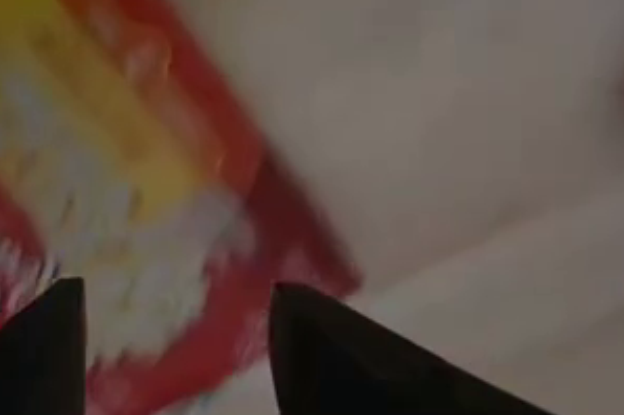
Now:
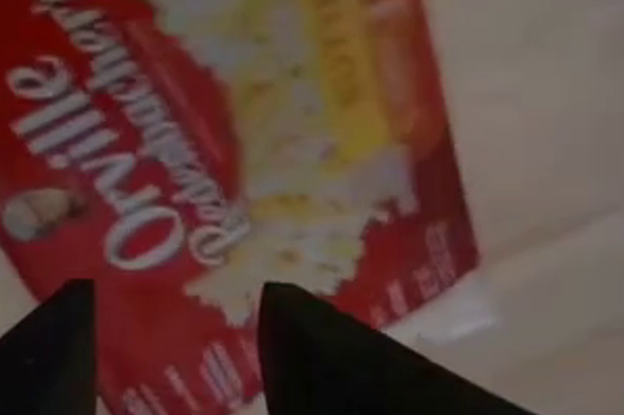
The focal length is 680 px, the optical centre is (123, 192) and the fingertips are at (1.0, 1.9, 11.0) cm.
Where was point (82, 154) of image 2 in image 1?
out of view
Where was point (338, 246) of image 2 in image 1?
[176, 289]
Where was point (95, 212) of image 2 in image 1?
out of view
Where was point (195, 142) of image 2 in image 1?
out of view
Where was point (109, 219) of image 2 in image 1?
out of view
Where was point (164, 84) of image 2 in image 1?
out of view
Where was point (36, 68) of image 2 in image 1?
out of view
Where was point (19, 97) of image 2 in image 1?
out of view
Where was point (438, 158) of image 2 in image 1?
[267, 191]
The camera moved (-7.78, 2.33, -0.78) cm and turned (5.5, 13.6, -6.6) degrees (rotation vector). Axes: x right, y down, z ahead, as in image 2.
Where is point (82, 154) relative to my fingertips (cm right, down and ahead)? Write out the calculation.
In image 1: out of view, so can't triangulate
Depth by eye ≈ 13.0 cm
Right of the camera = (x - centre x) × depth / focal length = (82 - 123) × 13.0 / 680 = -0.8 cm
Down from the camera = (y - centre y) × depth / focal length = (154 - 192) × 13.0 / 680 = -0.7 cm
From the fingertips = (right, down, depth) - fingertips = (-0.8, -0.7, 13.0) - (1.0, 1.9, 11.0) = (-1.8, -2.6, 2.0) cm
Between the fingers? no
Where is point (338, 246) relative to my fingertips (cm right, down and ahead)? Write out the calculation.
In image 1: (176, 289)
Lens distortion: small
With the camera's turn undone = (176, 289) rotated by (-5.5, -13.6, 6.6) degrees = (-3, 355)
Disparity in x = -3 - 338 = -341 px
Pixels from centre = -3 - 123 = -126 px
Depth = (focal length × move right - pixels from centre × move ahead) / disparity = (680 × (-7.78) - (-126) × (-0.78)) / (-341) = (-5290.4 - 98.28) / (-341) = -5388.68 / (-341) = 15.8 cm
Right of the camera = (x - centre x) × depth / focal length = (338 - 123) × 15.8 / 680 = 5.0 cm
Down from the camera = (y - centre y) × depth / focal length = (246 - 192) × 15.8 / 680 = 1.3 cm
From the fingertips = (right, down, depth) - fingertips = (5.0, 1.3, 15.8) - (1.0, 1.9, 11.0) = (4.0, -0.6, 4.8) cm
Between the fingers? no
